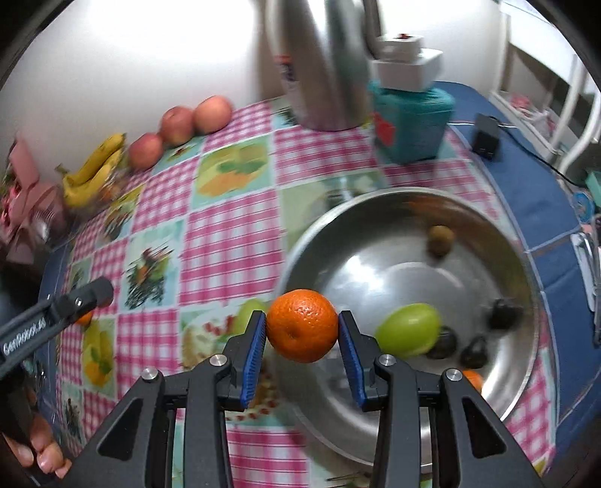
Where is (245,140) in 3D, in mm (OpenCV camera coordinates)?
(-82, -179, 313)

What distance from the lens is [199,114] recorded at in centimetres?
31.6

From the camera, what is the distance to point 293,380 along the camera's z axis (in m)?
0.149

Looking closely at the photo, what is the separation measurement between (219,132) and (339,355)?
394 mm

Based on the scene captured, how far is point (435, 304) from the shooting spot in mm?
170

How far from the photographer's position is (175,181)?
309 mm

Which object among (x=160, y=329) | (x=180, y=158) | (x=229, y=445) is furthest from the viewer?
(x=180, y=158)

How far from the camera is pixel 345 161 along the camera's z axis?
0.254 meters

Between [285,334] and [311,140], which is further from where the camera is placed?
[311,140]

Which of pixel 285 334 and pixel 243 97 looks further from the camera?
pixel 243 97

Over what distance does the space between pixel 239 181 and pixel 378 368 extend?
0.870 feet

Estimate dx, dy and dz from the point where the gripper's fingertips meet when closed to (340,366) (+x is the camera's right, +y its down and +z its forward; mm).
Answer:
(32, 50, 38)

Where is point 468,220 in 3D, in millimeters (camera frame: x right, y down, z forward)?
(155, -34, 168)

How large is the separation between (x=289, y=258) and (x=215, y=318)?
97mm

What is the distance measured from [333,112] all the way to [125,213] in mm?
375

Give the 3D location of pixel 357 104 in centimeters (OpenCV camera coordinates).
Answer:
(7.7, -20.6, 25.2)

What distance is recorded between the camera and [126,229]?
0.298 metres

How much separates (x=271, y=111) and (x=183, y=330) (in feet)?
1.196

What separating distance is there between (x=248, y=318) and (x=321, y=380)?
0.076 metres

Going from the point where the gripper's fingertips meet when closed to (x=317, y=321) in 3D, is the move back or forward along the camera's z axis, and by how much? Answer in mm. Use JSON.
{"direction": "back", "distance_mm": 20}

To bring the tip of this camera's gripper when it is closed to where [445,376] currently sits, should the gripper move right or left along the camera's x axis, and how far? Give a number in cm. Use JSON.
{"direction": "right", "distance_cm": 5.3}

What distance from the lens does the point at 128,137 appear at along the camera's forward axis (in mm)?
359

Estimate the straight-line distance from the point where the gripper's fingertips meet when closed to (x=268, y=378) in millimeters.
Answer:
85

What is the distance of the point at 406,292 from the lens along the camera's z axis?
0.181m

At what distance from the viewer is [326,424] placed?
0.133 meters

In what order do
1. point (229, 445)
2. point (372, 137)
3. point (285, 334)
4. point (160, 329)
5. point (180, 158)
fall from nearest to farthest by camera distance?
point (285, 334)
point (229, 445)
point (160, 329)
point (372, 137)
point (180, 158)
